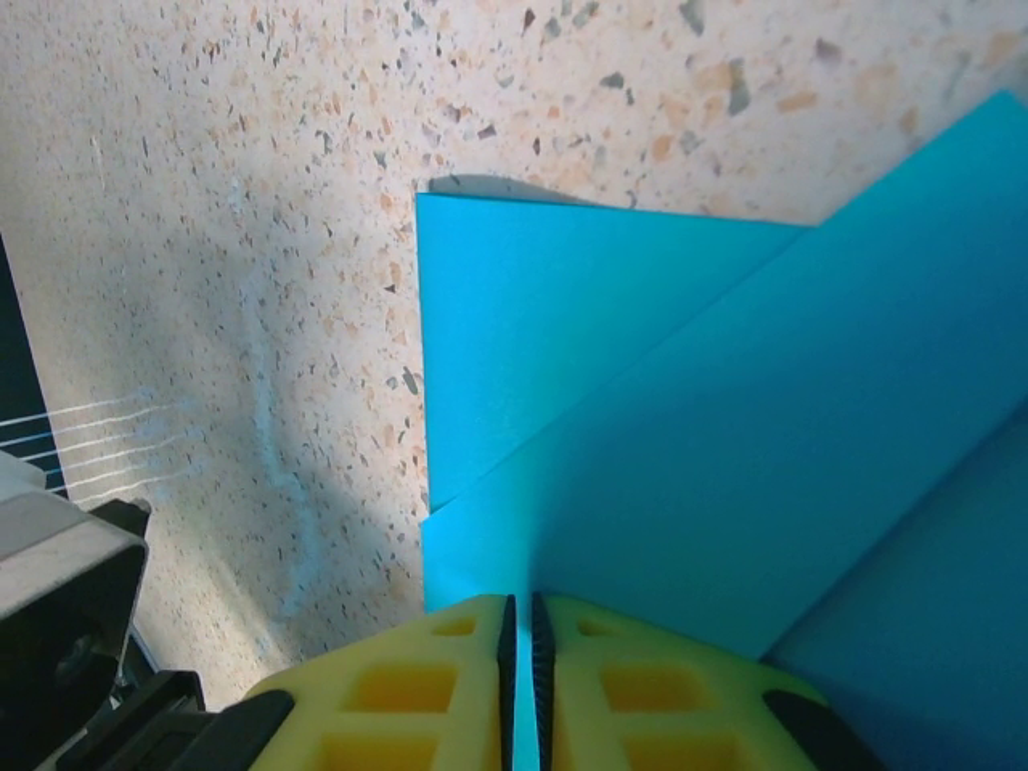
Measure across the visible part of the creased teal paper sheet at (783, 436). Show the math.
Real size ≈ 2.7 cm
Edges: (696, 319), (867, 548)
Size in the image = √((867 - 696)² + (548 - 319)²) = 286 px
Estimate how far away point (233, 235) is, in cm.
15.0
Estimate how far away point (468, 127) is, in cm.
8.4
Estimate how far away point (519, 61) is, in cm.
7.6
